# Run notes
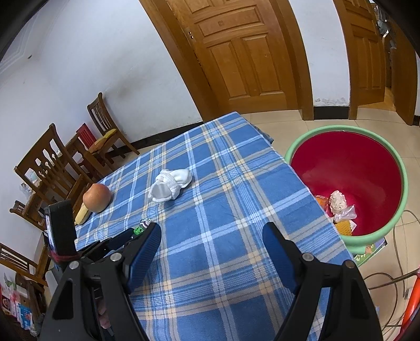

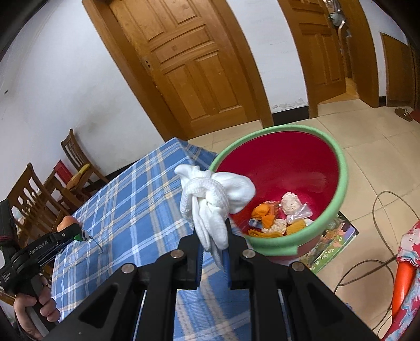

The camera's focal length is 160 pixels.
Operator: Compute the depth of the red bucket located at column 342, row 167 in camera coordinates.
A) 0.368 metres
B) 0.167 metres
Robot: B)
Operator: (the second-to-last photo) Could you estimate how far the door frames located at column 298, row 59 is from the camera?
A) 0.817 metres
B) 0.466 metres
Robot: A)
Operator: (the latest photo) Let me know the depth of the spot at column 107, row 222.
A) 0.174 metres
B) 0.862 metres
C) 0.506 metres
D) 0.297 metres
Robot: D)
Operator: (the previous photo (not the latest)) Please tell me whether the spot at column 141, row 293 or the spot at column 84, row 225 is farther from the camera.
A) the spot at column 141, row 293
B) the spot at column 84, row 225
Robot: B)
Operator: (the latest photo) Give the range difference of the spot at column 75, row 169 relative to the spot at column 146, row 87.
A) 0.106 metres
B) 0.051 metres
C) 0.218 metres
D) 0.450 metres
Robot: D)
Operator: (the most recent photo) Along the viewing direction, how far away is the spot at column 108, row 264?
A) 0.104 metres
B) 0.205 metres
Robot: B)
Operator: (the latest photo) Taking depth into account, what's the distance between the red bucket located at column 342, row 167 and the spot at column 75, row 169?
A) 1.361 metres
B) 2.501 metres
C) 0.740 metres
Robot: B)
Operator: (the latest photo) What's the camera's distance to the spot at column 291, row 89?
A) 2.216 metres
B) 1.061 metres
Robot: B)
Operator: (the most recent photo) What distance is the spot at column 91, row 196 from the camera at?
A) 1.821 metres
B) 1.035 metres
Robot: A)
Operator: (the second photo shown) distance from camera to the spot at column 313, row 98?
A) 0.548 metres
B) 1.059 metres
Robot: B)
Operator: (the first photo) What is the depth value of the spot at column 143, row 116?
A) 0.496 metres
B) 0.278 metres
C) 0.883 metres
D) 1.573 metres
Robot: D)
